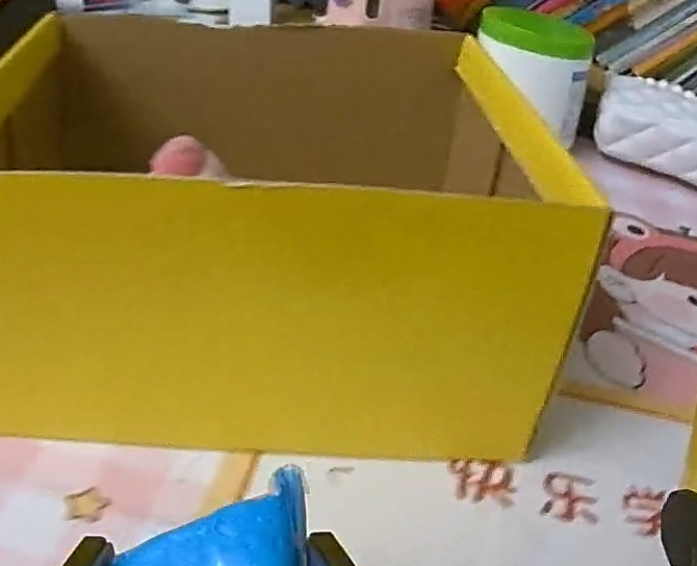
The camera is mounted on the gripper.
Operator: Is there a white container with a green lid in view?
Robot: Yes, near the top right.
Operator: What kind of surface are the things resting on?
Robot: They are on a surface with a pale, cartoon-style printed covering.
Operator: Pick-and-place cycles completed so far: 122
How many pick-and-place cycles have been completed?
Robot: 122 cycles
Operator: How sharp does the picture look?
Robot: Somewhat soft and grainy.
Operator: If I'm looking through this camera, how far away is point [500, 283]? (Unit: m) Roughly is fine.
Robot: 0.26 m
